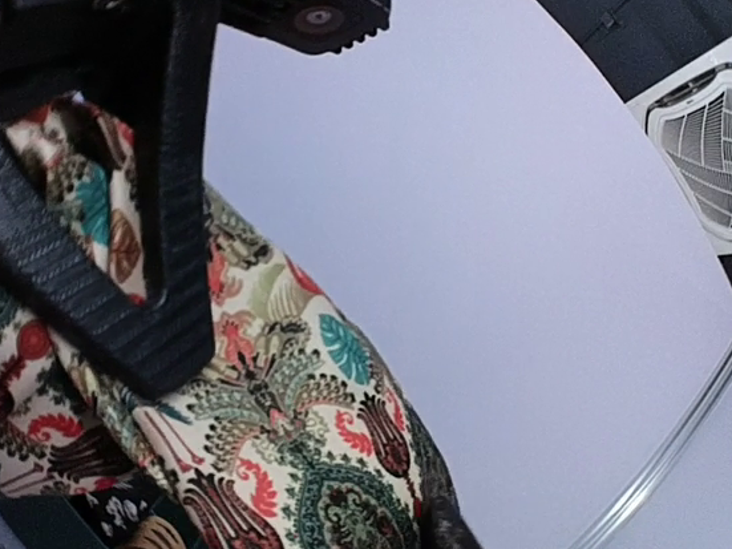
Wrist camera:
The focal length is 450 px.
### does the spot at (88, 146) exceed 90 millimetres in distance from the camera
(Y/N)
N.

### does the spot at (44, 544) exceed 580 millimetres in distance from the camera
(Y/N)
N.

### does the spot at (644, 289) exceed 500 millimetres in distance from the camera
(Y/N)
Y.

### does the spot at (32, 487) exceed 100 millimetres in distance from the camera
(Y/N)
N.

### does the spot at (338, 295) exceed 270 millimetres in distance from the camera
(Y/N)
Y.

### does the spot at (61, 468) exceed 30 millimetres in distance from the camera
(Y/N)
Y.

